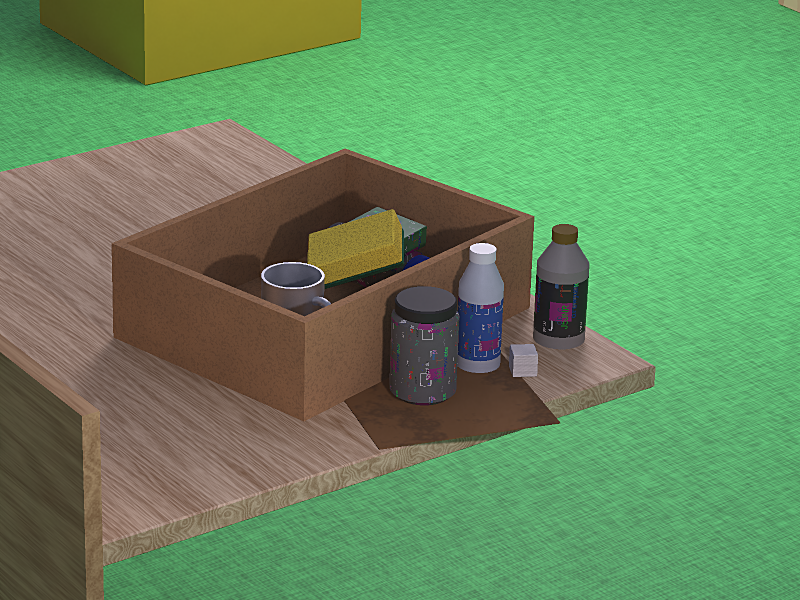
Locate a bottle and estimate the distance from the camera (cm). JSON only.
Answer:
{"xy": [561, 291], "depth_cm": 314.1}

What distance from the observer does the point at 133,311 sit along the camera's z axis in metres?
3.129

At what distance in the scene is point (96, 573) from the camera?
274.4 cm

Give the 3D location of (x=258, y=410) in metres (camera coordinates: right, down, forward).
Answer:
(-0.156, 0.122, 3.015)

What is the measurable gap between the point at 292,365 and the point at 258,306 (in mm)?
75

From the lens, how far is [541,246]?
195.86 inches

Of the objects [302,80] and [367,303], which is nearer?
[367,303]

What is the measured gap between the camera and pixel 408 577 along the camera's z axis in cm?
391.7

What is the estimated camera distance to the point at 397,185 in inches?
131.37

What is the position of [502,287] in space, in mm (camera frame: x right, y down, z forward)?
(116, -14, 3081)

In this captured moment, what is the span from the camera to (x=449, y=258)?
3.113m

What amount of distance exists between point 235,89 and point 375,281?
2445 mm

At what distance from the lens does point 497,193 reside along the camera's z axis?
17.030ft

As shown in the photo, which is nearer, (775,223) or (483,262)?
(483,262)

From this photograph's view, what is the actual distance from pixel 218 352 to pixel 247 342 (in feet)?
0.172

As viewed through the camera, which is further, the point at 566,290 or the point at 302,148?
the point at 302,148

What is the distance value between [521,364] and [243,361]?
318 mm

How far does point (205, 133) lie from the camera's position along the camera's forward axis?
12.284 ft
